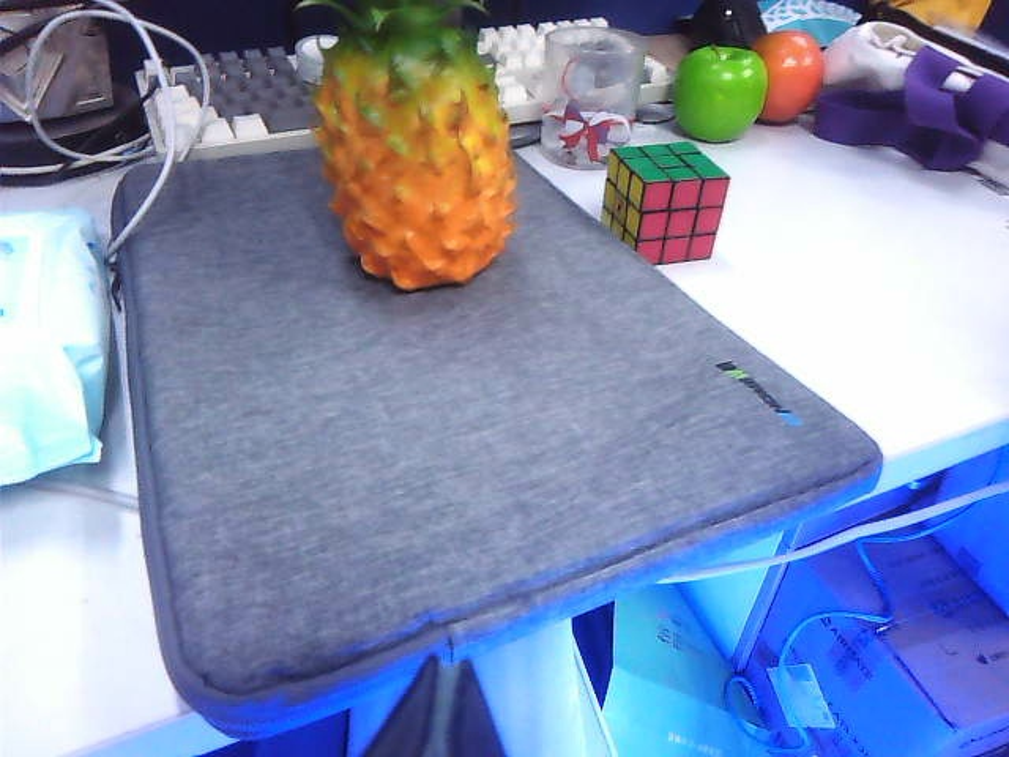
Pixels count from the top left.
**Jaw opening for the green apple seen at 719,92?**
about 7.7 centimetres

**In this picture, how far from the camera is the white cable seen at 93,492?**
about 29.1 centimetres

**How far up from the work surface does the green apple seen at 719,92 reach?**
about 6.8 centimetres

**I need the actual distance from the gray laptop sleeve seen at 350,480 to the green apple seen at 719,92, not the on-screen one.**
about 49.1 centimetres

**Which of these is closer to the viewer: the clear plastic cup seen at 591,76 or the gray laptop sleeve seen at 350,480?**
the gray laptop sleeve

